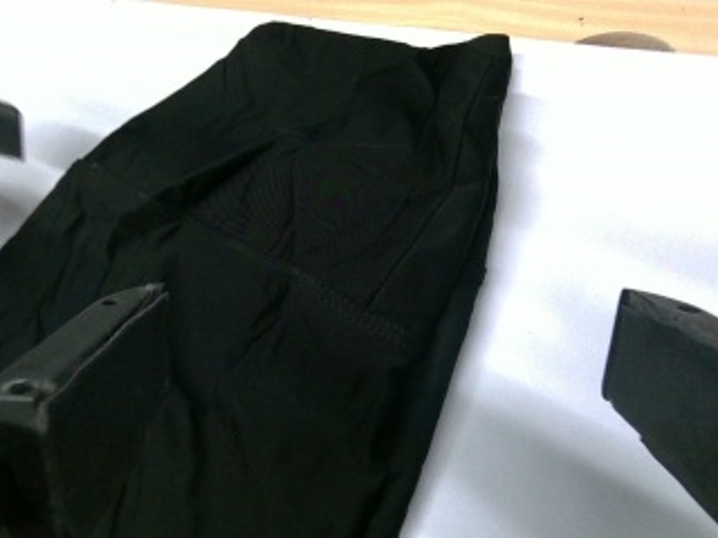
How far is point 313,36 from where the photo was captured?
0.747 feet

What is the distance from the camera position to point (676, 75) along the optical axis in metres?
0.171

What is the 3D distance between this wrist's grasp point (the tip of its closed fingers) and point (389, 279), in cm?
3.0

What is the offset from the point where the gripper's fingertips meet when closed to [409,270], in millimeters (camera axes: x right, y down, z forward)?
(11, -6, 30)

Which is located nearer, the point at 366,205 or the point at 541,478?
the point at 541,478

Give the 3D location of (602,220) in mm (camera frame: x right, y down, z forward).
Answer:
(73, -14, 149)

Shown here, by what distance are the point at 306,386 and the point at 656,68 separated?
0.163 metres

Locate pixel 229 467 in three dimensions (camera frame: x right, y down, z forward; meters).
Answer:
(-0.036, 0.055, 0.134)

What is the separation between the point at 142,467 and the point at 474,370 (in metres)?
0.101

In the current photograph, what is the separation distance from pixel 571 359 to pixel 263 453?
0.086m

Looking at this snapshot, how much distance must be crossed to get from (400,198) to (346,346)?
53mm

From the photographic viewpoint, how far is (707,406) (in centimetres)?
6.9

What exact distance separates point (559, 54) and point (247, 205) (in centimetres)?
13.5

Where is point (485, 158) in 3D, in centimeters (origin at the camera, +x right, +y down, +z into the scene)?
(4.0, -3.5, 15.7)

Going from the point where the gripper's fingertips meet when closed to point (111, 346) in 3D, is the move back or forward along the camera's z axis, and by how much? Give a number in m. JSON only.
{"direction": "back", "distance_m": 0.047}

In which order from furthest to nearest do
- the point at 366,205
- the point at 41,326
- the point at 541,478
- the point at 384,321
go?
the point at 41,326
the point at 366,205
the point at 384,321
the point at 541,478

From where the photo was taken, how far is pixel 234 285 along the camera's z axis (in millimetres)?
159

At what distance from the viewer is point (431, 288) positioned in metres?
0.140

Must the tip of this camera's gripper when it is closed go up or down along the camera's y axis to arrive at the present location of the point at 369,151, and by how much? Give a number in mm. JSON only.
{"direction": "up", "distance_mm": 49}

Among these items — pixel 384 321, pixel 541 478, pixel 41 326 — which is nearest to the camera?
pixel 541 478

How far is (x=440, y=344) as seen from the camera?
5.42 inches

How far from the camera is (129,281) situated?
0.174 metres

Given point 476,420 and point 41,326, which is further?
point 41,326

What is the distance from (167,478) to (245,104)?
159 millimetres

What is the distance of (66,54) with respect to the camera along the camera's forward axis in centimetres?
33.8

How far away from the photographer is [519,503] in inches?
4.54
